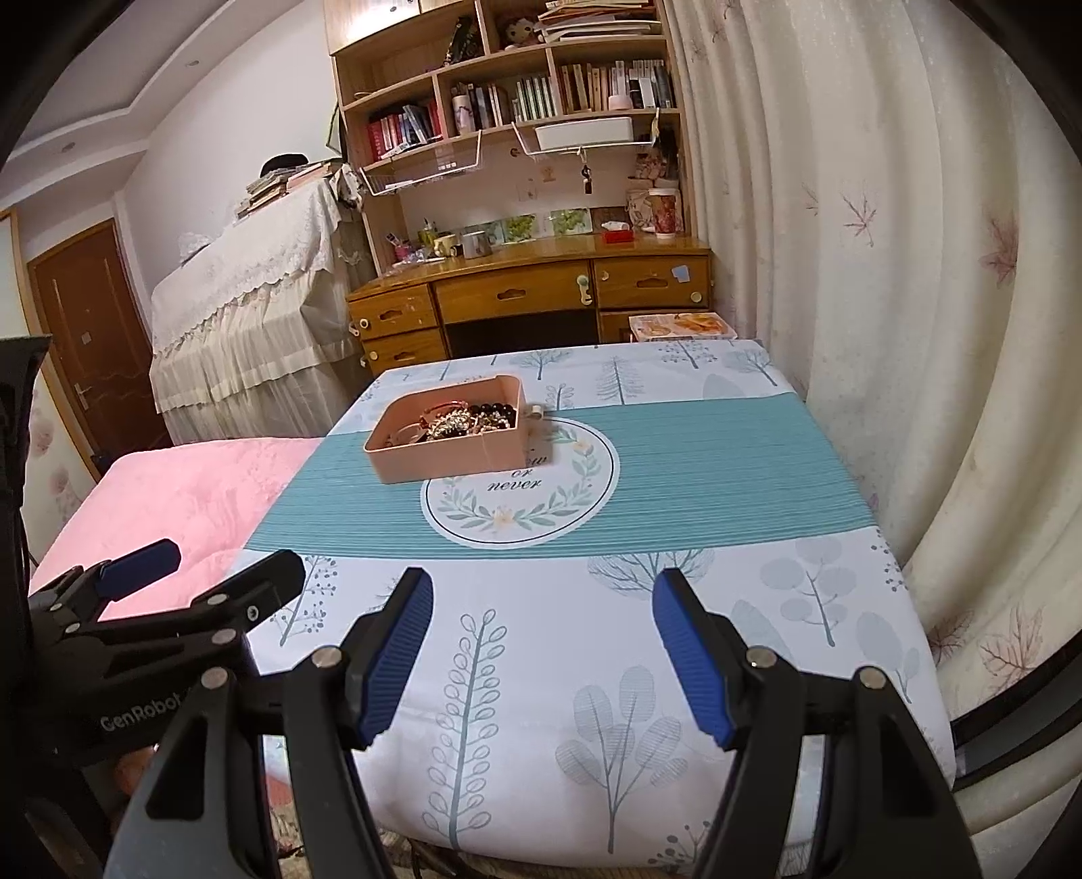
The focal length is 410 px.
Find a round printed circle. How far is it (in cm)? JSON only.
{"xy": [569, 480], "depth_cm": 40.0}
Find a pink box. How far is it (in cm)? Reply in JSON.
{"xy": [498, 449], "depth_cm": 41.4}
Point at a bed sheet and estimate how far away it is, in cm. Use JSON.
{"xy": [542, 737], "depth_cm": 21.3}
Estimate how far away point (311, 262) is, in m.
1.201
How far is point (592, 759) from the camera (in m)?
0.196
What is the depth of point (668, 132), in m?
1.074
